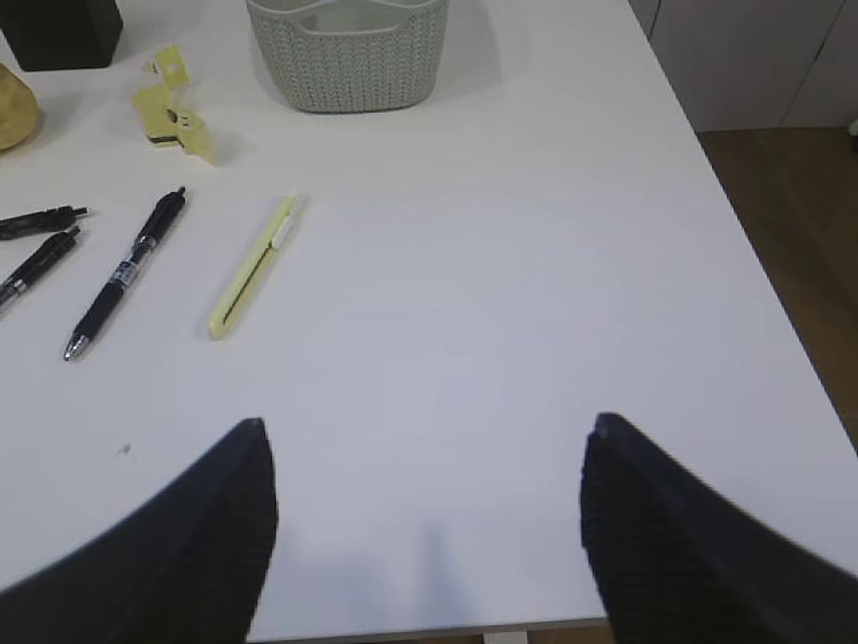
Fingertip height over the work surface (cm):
22
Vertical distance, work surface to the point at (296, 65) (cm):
5
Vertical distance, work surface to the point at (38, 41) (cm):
3
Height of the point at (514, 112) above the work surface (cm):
0
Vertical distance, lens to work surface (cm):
33
